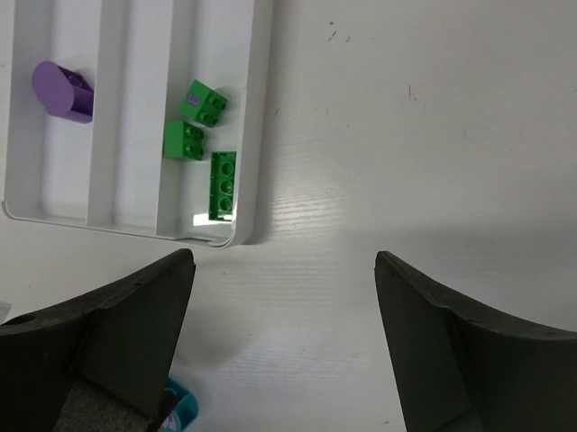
Nudge the green brick at (x=203, y=105) a little rightward in the picture: are the purple rounded lego at (x=63, y=90) and the green brick at (x=203, y=105) then closer together or further apart?
=> Further apart.
Would a robot that believes the purple rounded lego at (x=63, y=90) is further right than the green brick at (x=203, y=105) in this view be mistaken?
=> Yes.
